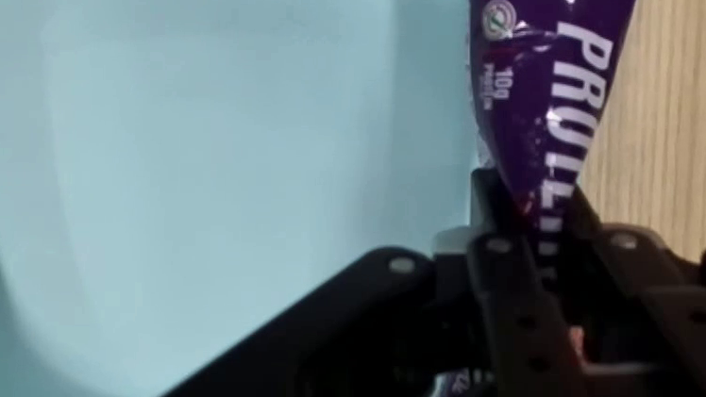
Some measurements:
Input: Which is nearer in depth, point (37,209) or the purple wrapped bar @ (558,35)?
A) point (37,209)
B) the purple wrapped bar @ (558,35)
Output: B
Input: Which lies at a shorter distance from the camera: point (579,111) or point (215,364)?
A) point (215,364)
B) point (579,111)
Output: A
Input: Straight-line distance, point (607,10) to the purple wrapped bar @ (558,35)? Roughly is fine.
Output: 11 mm.
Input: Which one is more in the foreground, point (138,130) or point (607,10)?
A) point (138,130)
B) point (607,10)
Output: B
